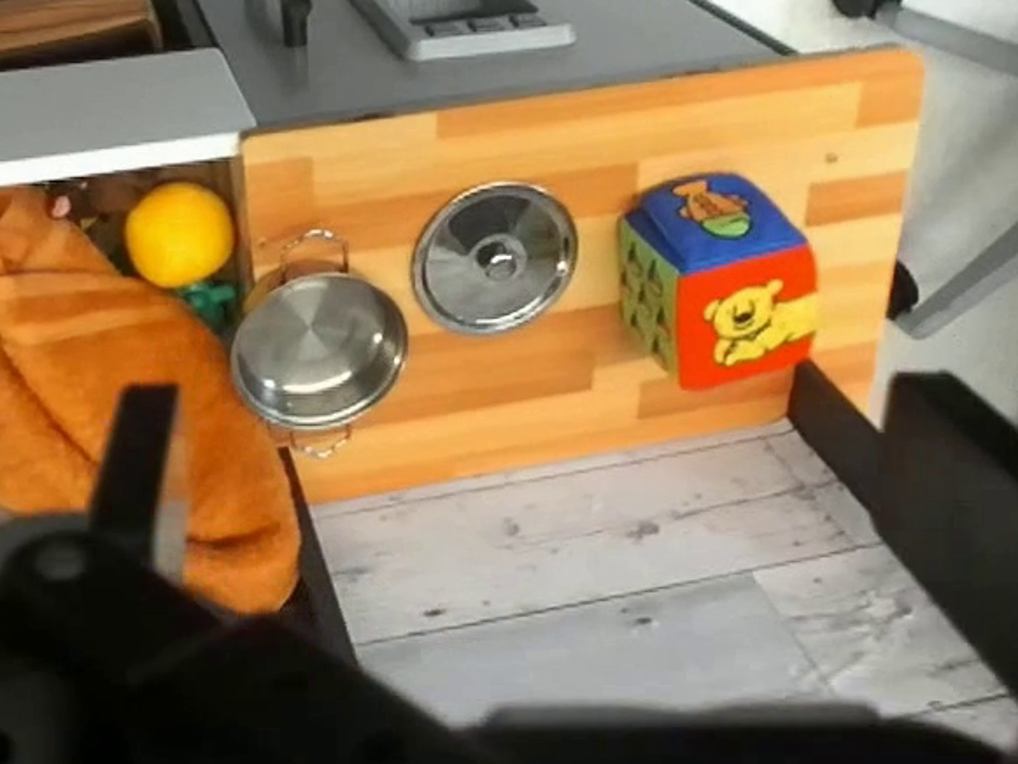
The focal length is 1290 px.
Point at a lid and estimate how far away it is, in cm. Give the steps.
Pixel: (496, 251)
Edge pixels: (414, 258), (575, 258)
Apparent size = 575 - 414 = 161 px
Physical size ≈ 9.1 cm
Distance = focal length * physical size / apparent size = 1290 * 9.1 / 161 = 72.9 cm
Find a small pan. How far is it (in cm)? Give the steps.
Pixel: (316, 351)
Edge pixels: (253, 409), (372, 284)
Apparent size = sqrt((372 - 253)^2 + (409 - 284)^2) = 173 px
Physical size ≈ 9.3 cm
Distance = focal length * physical size / apparent size = 1290 * 9.3 / 173 = 69.3 cm
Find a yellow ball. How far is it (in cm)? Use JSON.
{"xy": [176, 225], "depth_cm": 69.6}
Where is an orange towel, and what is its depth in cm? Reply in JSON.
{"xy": [28, 330], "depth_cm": 65.4}
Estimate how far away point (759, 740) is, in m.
0.093
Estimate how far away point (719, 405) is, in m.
0.785
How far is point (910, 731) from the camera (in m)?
0.094
